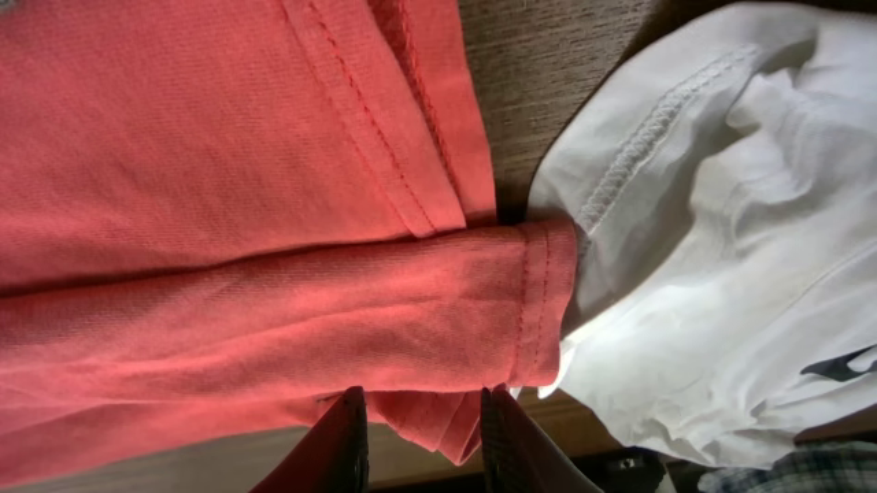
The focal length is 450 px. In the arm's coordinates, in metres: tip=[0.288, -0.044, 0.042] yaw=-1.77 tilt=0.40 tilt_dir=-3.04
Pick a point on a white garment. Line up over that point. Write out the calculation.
White garment: at (711, 234)
Where the gripper would land: (418, 279)
Gap right in the image ≈ 0.075 m
Gap up in the image ≈ 0.013 m
Image right, in the arm's axes = (cos(yaw), sin(yaw)) = (cos(-1.77), sin(-1.77)) = (-0.198, -0.980)
Image up, in the arm's axes = (-sin(yaw), cos(yaw)) = (0.980, -0.198)
Move = gap right × image right + gap up × image up = 0.075 × (-0.198, -0.980) + 0.013 × (0.980, -0.198) = (-0.002, -0.076) m
Target = tip + move = (0.288, -0.044) + (-0.002, -0.076) = (0.286, -0.120) m
Distance to move = √((-0.002)² + (-0.076)²) = 0.076 m
Lined up to begin with (within 0.02 m)? 0.076 ≥ 0.02, so no
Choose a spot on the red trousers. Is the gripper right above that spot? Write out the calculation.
Red trousers: at (206, 163)
Where the gripper would land: (418, 279)
Gap right in the image ≈ -0.047 m
Gap up in the image ≈ 0.032 m
Image right, in the arm's axes = (cos(yaw), sin(yaw)) = (cos(-1.77), sin(-1.77)) = (-0.198, -0.980)
Image up, in the arm's axes = (-sin(yaw), cos(yaw)) = (0.980, -0.198)
Move = gap right × image right + gap up × image up = -0.047 × (-0.198, -0.980) + 0.032 × (0.980, -0.198) = (0.041, 0.040) m
Target = tip + move = (0.288, -0.044) + (0.041, 0.040) = (0.329, -0.004) m
Distance to move = √(0.041² + 0.040²) = 0.057 m
Lined up (within 0.02 m)? 0.057 ≥ 0.02, so no
